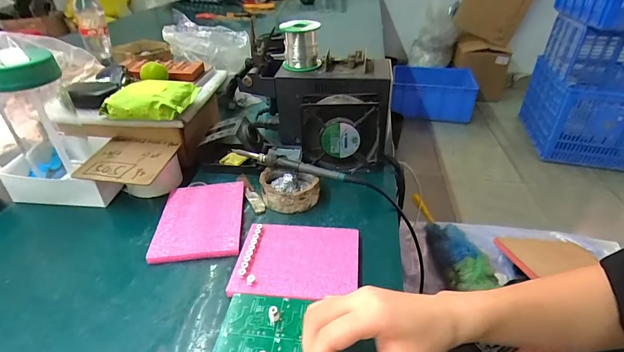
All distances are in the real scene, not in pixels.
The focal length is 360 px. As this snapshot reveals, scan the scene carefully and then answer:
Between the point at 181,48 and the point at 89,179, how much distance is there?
15.51 inches

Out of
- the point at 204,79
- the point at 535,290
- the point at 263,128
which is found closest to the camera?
the point at 535,290

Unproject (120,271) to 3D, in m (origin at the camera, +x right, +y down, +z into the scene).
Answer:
(-0.226, 0.113, 0.422)

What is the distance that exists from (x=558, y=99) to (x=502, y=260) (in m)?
1.576

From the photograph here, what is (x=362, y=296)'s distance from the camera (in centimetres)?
27.8

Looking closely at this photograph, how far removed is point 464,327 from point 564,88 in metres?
2.316

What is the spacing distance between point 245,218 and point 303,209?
82 mm

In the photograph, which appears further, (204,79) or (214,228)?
(204,79)

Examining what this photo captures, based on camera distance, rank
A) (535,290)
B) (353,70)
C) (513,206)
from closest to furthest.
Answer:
(535,290), (353,70), (513,206)

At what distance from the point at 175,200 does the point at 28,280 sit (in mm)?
189

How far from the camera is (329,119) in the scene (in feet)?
1.783

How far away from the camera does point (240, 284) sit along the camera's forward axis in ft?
1.261

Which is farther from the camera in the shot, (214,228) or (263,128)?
(263,128)

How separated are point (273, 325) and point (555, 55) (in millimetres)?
2594

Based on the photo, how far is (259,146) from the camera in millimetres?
586

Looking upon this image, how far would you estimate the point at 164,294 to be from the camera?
1.292 feet

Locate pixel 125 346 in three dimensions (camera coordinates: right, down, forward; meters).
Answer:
(-0.178, 0.163, 0.342)

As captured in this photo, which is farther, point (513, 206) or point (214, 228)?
point (513, 206)

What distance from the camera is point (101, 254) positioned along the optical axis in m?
0.448

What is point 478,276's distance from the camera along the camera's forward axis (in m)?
0.791

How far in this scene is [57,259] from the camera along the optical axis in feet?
1.465

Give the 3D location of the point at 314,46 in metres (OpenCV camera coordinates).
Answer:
(0.004, -0.213, 0.590)

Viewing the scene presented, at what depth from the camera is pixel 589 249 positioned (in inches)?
35.71
